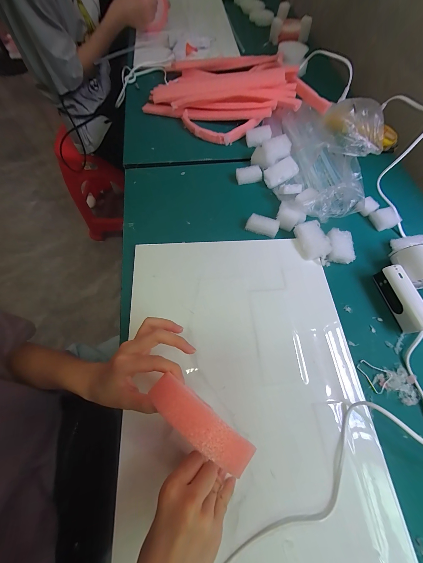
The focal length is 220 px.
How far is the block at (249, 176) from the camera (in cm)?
42.7
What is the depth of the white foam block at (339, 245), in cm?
36.2
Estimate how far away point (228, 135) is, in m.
0.471
